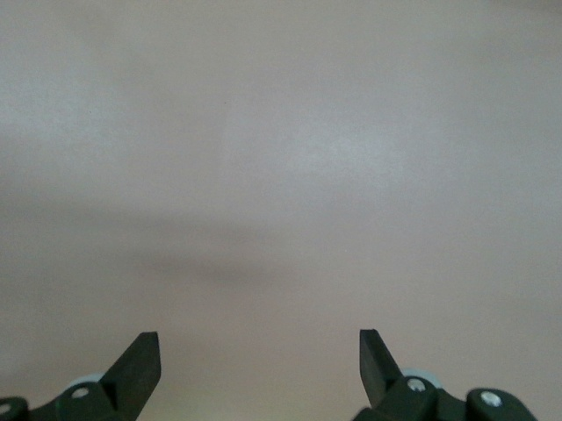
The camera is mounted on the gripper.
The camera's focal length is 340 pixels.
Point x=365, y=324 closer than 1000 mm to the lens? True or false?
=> true
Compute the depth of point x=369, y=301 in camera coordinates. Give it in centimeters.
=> It's about 64.6 cm away.
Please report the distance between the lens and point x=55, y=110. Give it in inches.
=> Approximately 24.4 in.
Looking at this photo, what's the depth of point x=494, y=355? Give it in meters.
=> Depth: 0.652 m.
